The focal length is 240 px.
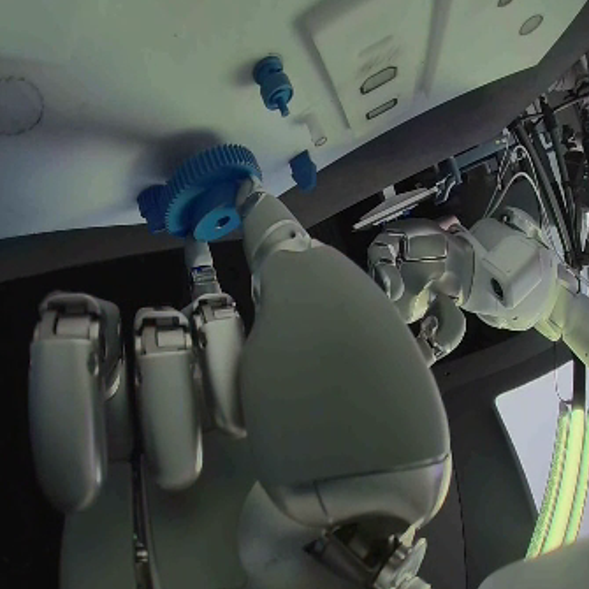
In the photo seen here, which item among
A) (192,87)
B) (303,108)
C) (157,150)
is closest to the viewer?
(192,87)

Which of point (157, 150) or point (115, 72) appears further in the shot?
point (157, 150)

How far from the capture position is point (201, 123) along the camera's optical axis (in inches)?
3.84

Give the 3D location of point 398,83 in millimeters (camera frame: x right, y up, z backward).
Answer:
(73, 111, -129)

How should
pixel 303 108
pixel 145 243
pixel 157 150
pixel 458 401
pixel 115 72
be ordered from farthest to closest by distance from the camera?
pixel 458 401, pixel 145 243, pixel 303 108, pixel 157 150, pixel 115 72

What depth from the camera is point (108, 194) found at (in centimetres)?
10.0

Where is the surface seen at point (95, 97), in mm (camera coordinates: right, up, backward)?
(-66, 54, -51)

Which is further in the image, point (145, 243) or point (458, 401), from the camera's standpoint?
point (458, 401)

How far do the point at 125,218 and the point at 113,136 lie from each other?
0.077 meters

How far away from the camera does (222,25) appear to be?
0.057 meters

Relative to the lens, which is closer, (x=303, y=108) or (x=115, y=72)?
(x=115, y=72)

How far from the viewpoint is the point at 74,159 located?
0.066 m

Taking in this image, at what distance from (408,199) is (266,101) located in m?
1.604

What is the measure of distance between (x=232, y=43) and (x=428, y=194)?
1629 mm

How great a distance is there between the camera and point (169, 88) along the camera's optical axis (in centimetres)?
6.9

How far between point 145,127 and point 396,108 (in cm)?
18.3

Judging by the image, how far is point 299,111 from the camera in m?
0.128

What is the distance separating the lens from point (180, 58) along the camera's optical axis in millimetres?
60

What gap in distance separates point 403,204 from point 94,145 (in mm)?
1665

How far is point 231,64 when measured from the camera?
7.4cm

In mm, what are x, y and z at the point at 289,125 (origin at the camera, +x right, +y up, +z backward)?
(-1, 87, -138)

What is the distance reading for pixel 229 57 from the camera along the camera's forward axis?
7.0 cm

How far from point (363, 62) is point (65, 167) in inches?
5.92
